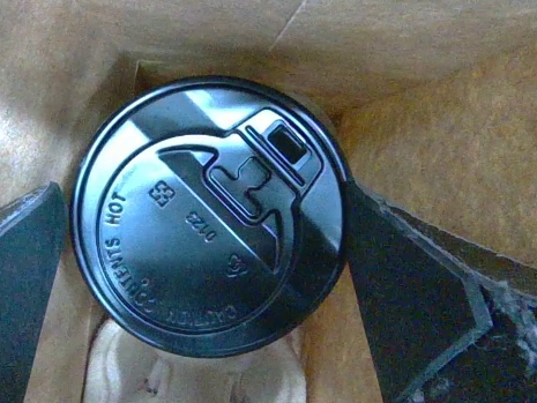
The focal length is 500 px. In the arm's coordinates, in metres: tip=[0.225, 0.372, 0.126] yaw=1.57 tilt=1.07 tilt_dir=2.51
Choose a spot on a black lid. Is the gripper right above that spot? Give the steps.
Black lid: at (210, 189)
Spot straight below the gripper: (201, 195)
Gap right in the picture ≈ -0.007 m
Gap up in the picture ≈ 0.004 m
Picture right, in the arm's axes = (cos(yaw), sin(yaw)) = (cos(1.57), sin(1.57)) = (0.001, 1.000)
Picture up, in the arm's axes = (-sin(yaw), cos(yaw)) = (-1.000, 0.001)
Move = gap right × picture right + gap up × picture up = -0.007 × (0.001, 1.000) + 0.004 × (-1.000, 0.001) = (-0.004, -0.007) m
Goal = tip + move = (0.225, 0.372) + (-0.004, -0.007) = (0.221, 0.365) m
Distance to move = √((-0.004)² + (-0.007)²) = 0.008 m
Lined up (within 0.02 m)? 0.008 < 0.02, so yes
